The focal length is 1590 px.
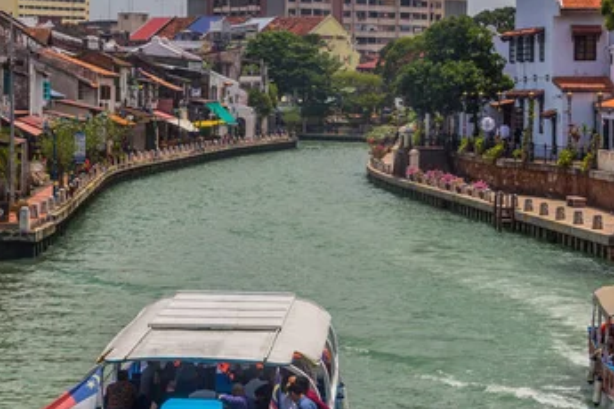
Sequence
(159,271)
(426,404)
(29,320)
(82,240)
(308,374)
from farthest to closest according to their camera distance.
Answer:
(82,240), (159,271), (29,320), (426,404), (308,374)

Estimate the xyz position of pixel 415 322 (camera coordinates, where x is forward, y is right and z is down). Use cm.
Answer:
(3948, 269, 294)

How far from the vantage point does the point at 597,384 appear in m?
30.0

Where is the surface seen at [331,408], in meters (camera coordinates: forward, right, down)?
(23.98, 0.37, 3.07)

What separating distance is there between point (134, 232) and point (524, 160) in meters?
23.3

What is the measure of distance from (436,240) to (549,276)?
39.3 ft

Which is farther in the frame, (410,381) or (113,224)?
(113,224)

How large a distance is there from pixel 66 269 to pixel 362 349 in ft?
57.8

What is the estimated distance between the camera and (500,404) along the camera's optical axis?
98.5 ft

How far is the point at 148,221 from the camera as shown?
227 feet

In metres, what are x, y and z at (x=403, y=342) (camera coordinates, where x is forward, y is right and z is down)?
(36.53, 2.20, 3.17)

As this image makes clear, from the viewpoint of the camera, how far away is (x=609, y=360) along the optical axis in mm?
28795

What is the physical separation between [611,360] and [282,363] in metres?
8.55

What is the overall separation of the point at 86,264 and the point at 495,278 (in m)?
13.6

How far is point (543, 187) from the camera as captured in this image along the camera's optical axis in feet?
247

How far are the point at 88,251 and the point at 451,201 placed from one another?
25081 millimetres

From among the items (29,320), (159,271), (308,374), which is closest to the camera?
(308,374)

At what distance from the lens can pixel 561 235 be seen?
58.5 metres

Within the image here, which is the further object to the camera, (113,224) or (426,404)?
(113,224)

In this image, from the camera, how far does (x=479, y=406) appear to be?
2987 centimetres

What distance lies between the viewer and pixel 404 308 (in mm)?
41851

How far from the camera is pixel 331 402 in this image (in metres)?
24.5

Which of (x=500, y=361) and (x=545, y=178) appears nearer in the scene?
(x=500, y=361)
